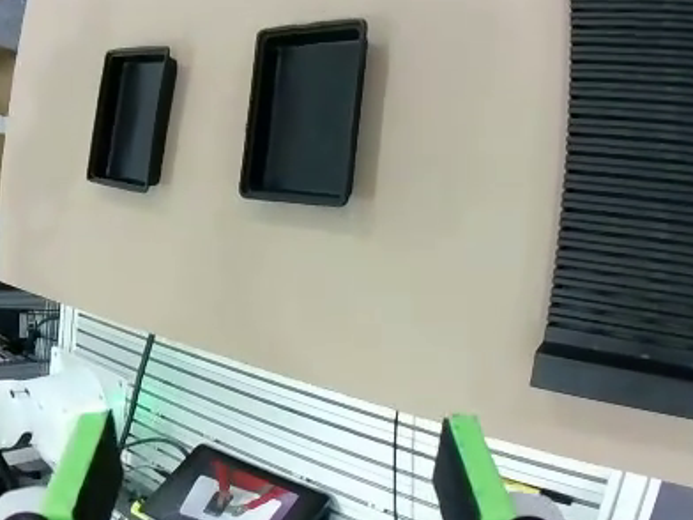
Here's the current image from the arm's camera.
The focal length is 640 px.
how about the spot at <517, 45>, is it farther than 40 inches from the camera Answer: no
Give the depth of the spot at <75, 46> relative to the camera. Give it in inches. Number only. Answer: 35.6
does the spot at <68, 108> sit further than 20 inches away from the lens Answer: yes
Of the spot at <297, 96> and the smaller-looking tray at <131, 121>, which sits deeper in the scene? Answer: smaller-looking tray at <131, 121>
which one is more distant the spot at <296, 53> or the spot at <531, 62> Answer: spot at <296, 53>
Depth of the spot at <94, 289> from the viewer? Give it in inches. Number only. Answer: 34.1
